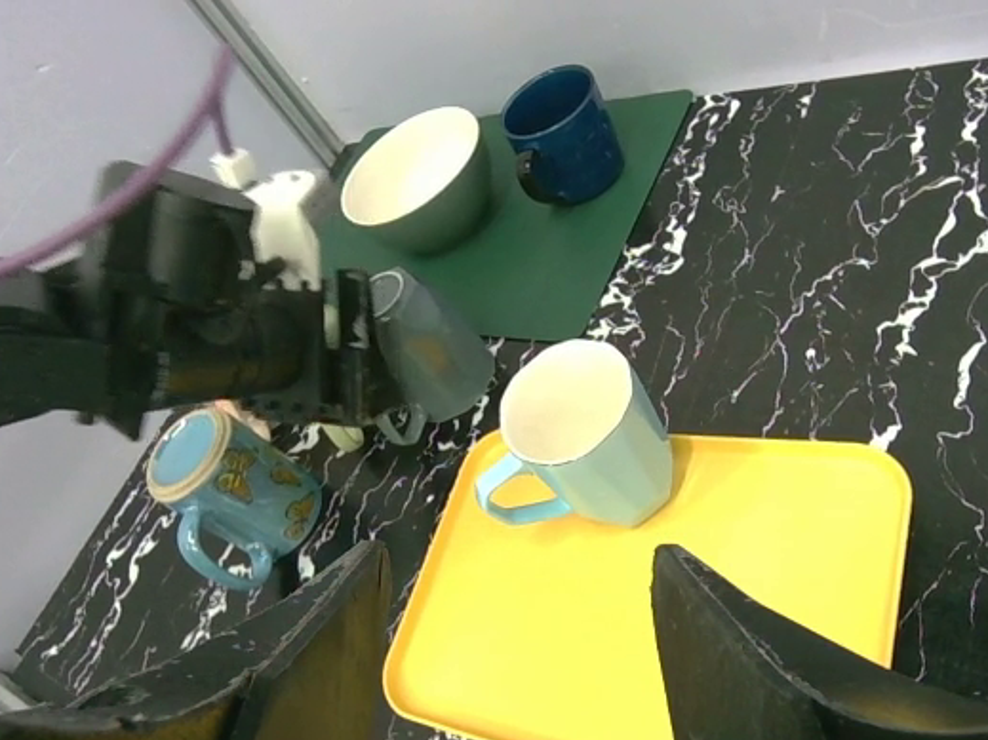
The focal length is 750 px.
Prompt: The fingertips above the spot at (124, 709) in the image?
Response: Yes.

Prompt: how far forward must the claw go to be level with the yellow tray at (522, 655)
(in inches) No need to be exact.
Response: 5 inches.

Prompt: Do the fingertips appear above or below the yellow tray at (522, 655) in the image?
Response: Above.

